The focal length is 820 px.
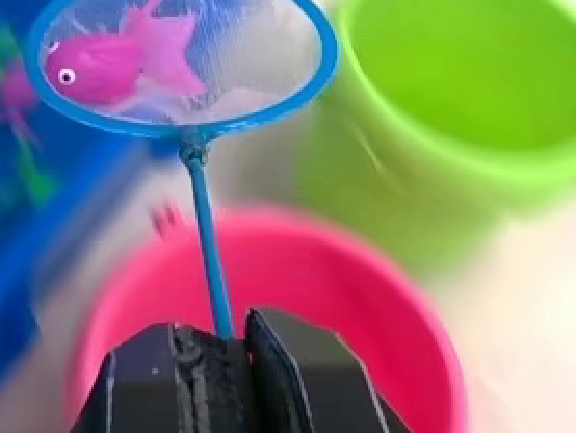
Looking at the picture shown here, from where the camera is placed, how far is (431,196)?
0.291 m

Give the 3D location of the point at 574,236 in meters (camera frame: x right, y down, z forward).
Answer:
(0.126, 0.009, 0.381)

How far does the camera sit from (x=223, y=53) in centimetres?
20.4

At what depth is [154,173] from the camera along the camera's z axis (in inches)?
12.86

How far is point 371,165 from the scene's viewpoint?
292 millimetres

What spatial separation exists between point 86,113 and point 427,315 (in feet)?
0.416

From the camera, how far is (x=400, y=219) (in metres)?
0.308

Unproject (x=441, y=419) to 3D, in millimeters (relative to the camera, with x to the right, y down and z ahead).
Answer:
(46, 62, 252)

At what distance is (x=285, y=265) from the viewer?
272mm

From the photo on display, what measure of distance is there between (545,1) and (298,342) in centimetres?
28.8

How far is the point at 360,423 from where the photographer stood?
6.8 cm

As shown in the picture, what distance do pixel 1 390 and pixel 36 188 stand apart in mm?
80

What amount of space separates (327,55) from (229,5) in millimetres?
29

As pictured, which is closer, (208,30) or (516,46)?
(208,30)

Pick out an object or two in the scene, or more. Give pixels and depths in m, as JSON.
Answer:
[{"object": "pink fish", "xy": [119, 59], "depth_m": 0.199}]

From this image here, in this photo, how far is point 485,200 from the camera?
0.945ft

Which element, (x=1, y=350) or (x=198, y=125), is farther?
(x=1, y=350)
